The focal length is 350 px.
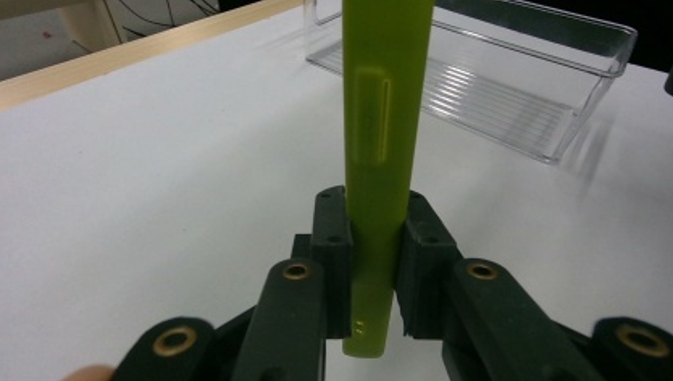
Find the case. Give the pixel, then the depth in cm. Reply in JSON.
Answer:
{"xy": [383, 160], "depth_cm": 7.8}

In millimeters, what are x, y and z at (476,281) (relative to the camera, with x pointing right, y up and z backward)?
(28, -18, -69)

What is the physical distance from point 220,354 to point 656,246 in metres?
0.28

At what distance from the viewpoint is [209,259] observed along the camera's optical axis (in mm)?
195

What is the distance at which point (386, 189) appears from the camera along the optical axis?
82 mm

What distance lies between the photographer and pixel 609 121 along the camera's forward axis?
12.66 inches

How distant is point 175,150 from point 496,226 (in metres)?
0.23

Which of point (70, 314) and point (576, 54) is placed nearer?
point (70, 314)

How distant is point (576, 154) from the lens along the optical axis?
0.28 meters

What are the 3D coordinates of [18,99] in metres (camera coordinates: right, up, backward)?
(-0.293, 0.084, -0.320)

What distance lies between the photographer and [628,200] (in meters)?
0.25

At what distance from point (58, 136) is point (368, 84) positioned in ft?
0.94

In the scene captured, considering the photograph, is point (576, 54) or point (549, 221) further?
point (576, 54)

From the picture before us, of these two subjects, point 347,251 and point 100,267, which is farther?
point 100,267

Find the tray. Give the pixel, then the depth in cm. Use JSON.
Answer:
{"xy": [512, 87], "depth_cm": 33.4}

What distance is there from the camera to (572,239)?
0.22m

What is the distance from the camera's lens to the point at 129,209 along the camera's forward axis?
0.706 feet

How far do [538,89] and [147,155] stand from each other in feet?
1.09

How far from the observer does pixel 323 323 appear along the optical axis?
64mm
